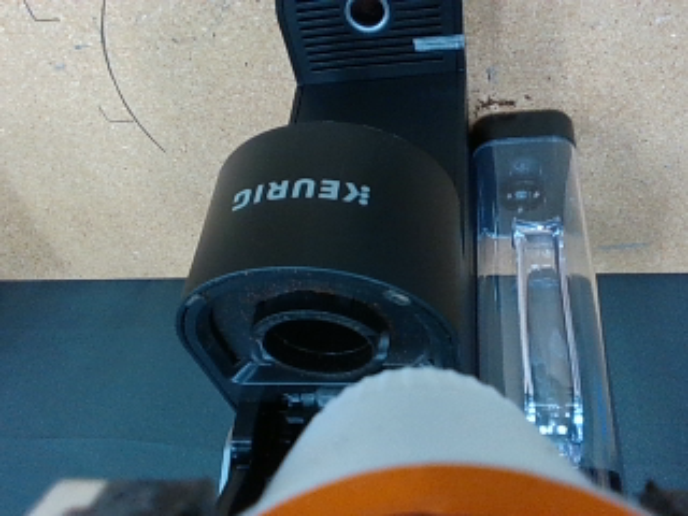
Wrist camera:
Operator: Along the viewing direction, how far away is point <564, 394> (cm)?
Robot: Looks like 32.8 centimetres.
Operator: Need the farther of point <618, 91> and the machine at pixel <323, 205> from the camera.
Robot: I think point <618, 91>.
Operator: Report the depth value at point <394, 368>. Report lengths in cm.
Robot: It's about 30.4 centimetres away.
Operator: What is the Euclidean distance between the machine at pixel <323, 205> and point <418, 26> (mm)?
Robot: Straight line: 224 millimetres.
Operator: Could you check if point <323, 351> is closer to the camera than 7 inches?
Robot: no
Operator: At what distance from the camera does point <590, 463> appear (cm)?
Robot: Roughly 34.2 centimetres.
